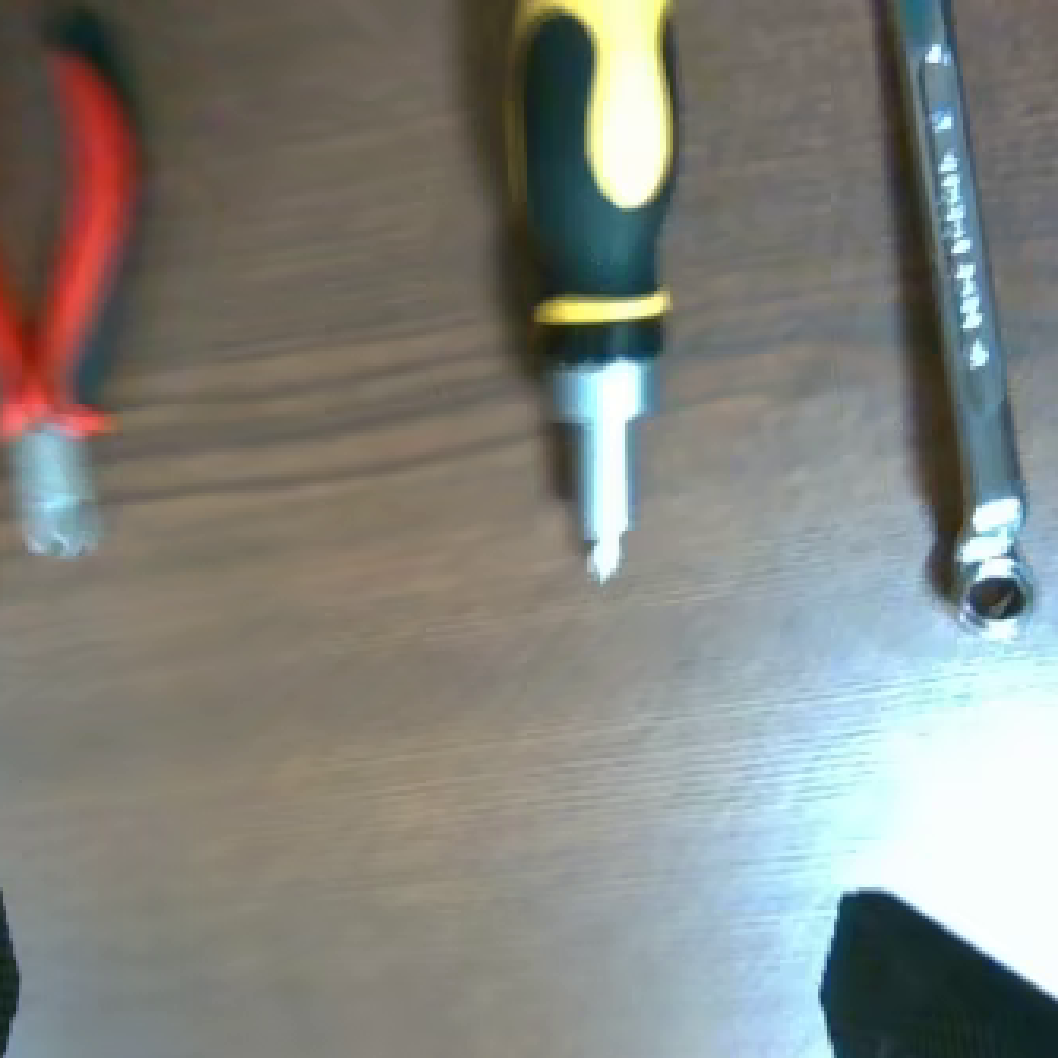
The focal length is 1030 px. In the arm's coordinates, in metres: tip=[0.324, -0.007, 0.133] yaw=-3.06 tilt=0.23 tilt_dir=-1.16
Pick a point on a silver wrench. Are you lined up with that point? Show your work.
Silver wrench: pixel (990, 570)
Spot straight below the gripper: (467, 594)
Offset right in the image ≈ 0.111 m
Offset up in the image ≈ 0.008 m
Image right, in the arm's axes = (cos(yaw), sin(yaw)) = (cos(-3.06), sin(-3.06)) = (-0.997, -0.082)
Image up, in the arm's axes = (-sin(yaw), cos(yaw)) = (0.082, -0.997)
Move = offset right × image right + offset up × image up = 0.111 × (-0.997, -0.082) + 0.008 × (0.082, -0.997) = (-0.110, -0.017) m
Target = tip + move = (0.324, -0.007) + (-0.110, -0.017) = (0.214, -0.024) m
Length of the move = √((-0.110)² + (-0.017)²) = 0.111 m
Lined up (within 0.02 m)? 0.111 ≥ 0.02, so no
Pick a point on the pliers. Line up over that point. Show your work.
Pliers: pixel (42, 358)
Spot straight below the gripper: (467, 594)
Offset right in the image ≈ -0.089 m
Offset up in the image ≈ 0.050 m
Image right, in the arm's axes = (cos(yaw), sin(yaw)) = (cos(-3.06), sin(-3.06)) = (-0.997, -0.082)
Image up, in the arm's axes = (-sin(yaw), cos(yaw)) = (0.082, -0.997)
Move = offset right × image right + offset up × image up = -0.089 × (-0.997, -0.082) + 0.050 × (0.082, -0.997) = (0.093, -0.043) m
Target = tip + move = (0.324, -0.007) + (0.093, -0.043) = (0.417, -0.050) m
Length of the move = √(0.093² + (-0.043)²) = 0.102 m
Already lined up (within 0.02 m)? 0.102 ≥ 0.02, so no
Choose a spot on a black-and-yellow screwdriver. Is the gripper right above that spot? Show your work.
Black-and-yellow screwdriver: pixel (592, 45)
Spot straight below the gripper: (467, 594)
Offset right in the image ≈ 0.021 m
Offset up in the image ≈ 0.105 m
Image right, in the arm's axes = (cos(yaw), sin(yaw)) = (cos(-3.06), sin(-3.06)) = (-0.997, -0.082)
Image up, in the arm's axes = (-sin(yaw), cos(yaw)) = (0.082, -0.997)
Move = offset right × image right + offset up × image up = 0.021 × (-0.997, -0.082) + 0.105 × (0.082, -0.997) = (-0.012, -0.106) m
Target = tip + move = (0.324, -0.007) + (-0.012, -0.106) = (0.312, -0.113) m
Length of the move = √((-0.012)² + (-0.106)²) = 0.107 m
Lined up (within 0.02 m)? 0.107 ≥ 0.02, so no
